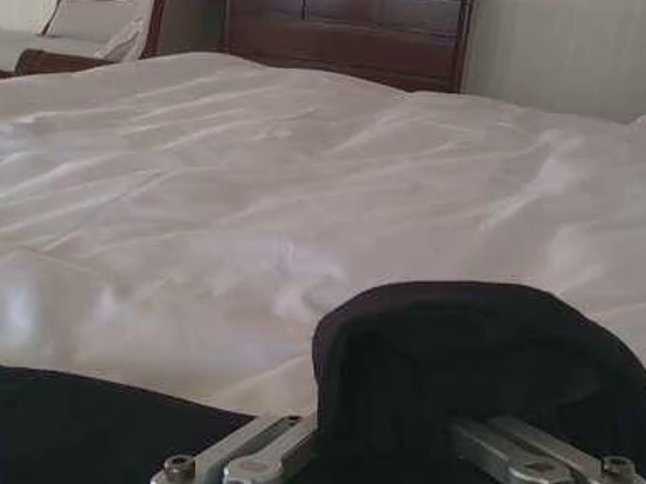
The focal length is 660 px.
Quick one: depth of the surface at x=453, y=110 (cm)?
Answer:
120.4 centimeters
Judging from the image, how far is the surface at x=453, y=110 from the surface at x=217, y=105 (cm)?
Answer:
43.5 centimeters
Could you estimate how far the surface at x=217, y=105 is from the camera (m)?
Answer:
1.063 meters
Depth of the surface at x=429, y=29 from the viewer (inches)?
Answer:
113.1 inches
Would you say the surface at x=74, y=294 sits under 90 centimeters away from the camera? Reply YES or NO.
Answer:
YES
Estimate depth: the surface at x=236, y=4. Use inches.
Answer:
119.9 inches
